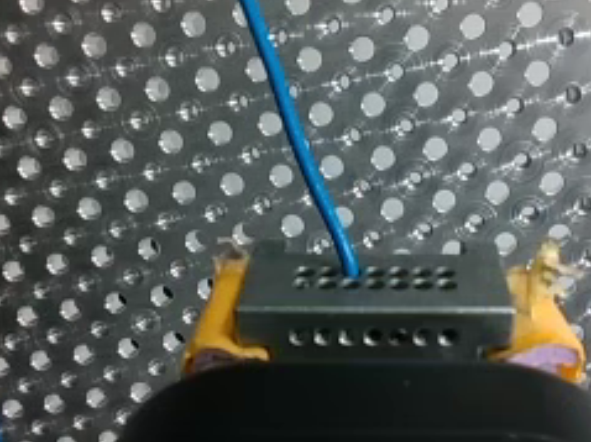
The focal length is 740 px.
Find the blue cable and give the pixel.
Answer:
[290, 124]

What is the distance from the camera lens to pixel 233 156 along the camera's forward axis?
0.29 metres

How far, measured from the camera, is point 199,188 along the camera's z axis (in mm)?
297

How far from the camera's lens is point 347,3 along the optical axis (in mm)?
270

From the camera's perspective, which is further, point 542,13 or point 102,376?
point 102,376

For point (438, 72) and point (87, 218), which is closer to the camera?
point (438, 72)

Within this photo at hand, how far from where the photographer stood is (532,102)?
0.26m

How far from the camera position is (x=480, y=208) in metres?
0.28

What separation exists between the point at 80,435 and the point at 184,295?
3.29 inches

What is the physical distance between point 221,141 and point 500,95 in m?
0.11

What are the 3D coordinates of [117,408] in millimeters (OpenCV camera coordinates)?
(-76, 81, 326)

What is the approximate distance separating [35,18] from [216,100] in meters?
0.07

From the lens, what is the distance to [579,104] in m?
0.26

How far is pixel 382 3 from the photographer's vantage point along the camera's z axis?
26.8 centimetres

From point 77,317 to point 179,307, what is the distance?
0.04 metres

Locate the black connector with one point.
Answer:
(369, 300)

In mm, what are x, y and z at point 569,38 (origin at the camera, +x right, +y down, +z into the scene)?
(97, -65, 257)

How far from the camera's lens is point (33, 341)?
32.8 cm

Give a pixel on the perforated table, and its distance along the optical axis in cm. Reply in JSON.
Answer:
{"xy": [35, 124], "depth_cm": 30.6}

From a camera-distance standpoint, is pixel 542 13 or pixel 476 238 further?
pixel 476 238
